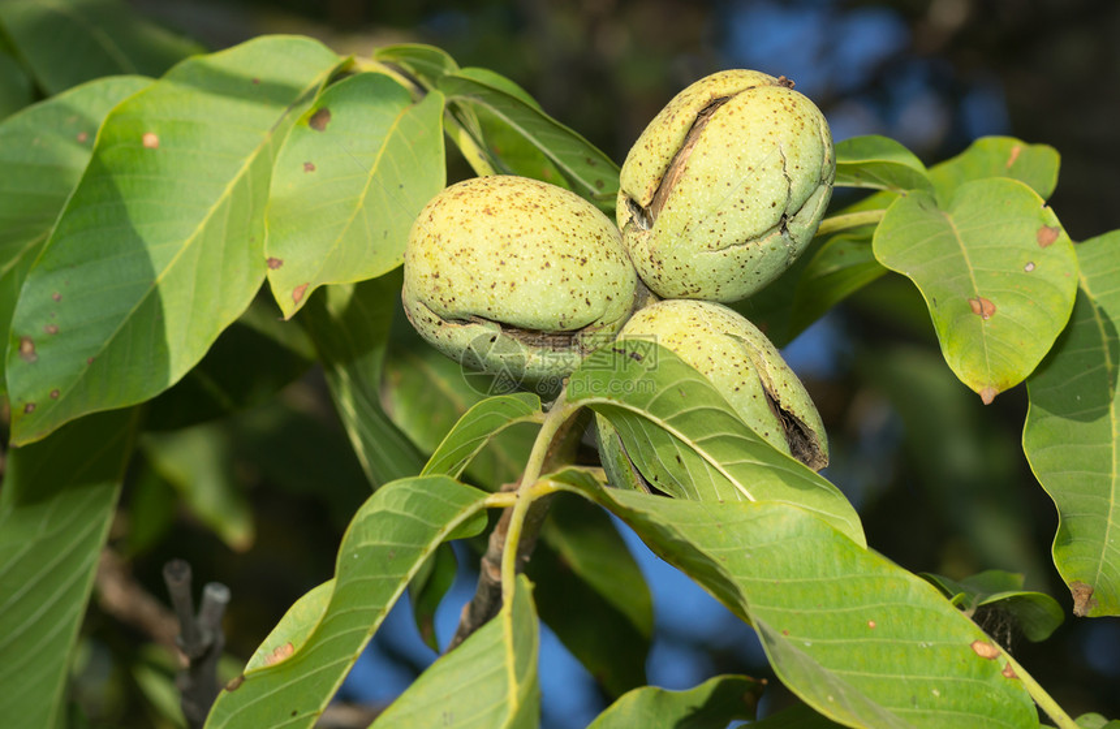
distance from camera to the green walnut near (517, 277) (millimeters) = 305
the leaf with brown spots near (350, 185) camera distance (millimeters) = 330
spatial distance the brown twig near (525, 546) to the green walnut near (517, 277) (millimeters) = 66
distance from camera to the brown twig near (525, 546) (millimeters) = 338
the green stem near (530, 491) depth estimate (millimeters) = 298
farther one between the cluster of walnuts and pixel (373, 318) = pixel (373, 318)
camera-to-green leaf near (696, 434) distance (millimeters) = 289
